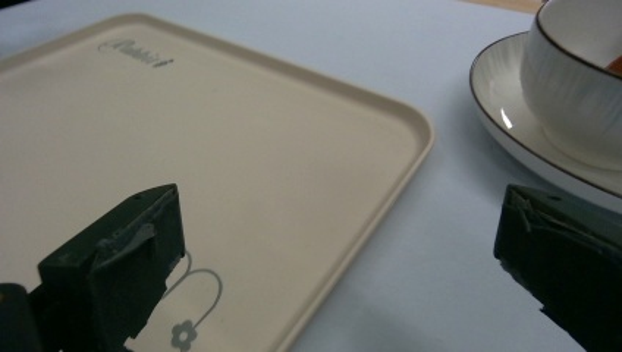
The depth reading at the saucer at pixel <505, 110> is 214 millimeters.
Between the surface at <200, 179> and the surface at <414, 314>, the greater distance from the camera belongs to the surface at <200, 179>.
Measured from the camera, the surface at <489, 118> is 177 millimeters away.
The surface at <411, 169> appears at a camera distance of 177 millimeters.
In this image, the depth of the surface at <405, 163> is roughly 195 millimeters.
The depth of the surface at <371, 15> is 349 millimeters.
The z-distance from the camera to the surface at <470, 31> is 311 millimeters.
